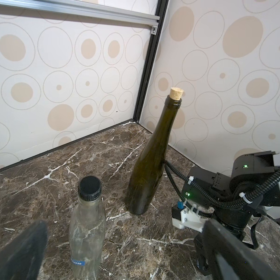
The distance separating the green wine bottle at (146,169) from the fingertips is 10.6 in.
